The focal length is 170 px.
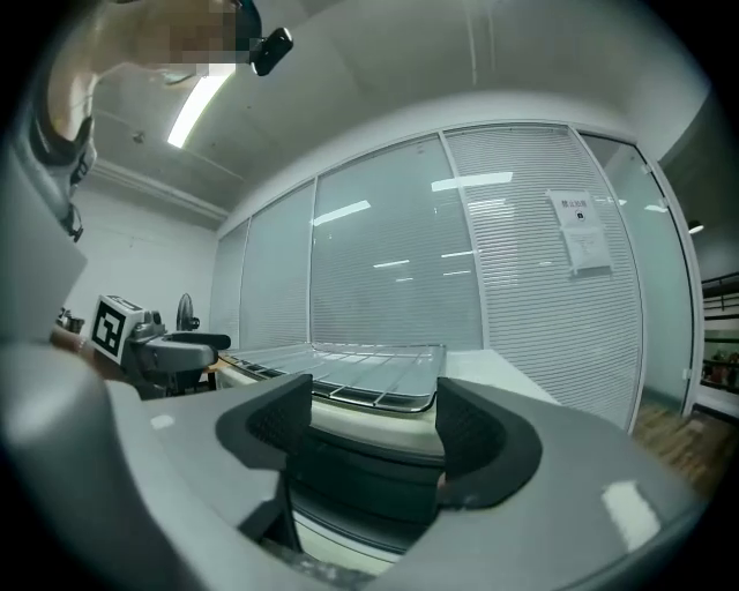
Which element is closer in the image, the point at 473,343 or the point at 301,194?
the point at 473,343

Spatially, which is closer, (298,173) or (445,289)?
(445,289)

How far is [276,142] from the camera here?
163.9 cm

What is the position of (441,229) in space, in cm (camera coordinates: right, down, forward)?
(37.2, -34.2, 87.6)

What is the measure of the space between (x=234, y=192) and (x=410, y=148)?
272.7cm

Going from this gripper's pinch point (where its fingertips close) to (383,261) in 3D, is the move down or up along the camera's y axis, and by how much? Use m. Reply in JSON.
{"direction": "up", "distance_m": 0.233}

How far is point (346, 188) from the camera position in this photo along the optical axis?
1189 millimetres

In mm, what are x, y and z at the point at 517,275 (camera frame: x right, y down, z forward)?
(692, -82, 691)

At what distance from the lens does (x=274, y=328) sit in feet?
4.382

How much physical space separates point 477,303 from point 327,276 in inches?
35.87

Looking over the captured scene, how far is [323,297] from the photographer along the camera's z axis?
1.146 meters

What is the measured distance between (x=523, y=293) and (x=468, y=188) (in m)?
0.637

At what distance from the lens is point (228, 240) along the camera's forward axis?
201.3 centimetres

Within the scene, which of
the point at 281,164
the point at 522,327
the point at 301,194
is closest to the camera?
the point at 522,327

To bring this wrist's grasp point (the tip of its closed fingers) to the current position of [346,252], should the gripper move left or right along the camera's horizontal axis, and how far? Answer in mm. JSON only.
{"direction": "left", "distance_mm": 159}

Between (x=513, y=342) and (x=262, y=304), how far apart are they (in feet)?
6.000

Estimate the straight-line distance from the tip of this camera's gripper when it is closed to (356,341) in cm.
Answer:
94.0

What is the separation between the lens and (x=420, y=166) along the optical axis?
0.970 meters

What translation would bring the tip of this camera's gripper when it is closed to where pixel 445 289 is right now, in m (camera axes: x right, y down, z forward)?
(0.370, -0.070, 0.730)

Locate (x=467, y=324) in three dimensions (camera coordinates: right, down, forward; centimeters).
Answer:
(45.3, 15.6, 77.2)

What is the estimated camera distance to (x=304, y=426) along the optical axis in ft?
0.244

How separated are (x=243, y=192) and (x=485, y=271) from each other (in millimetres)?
3020

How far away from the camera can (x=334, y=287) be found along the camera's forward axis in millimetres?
1120

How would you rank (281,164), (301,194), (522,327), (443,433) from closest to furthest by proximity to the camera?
(443,433), (522,327), (301,194), (281,164)

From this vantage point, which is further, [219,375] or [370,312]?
[370,312]

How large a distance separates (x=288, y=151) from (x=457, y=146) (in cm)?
188.0

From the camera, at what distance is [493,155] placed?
774mm
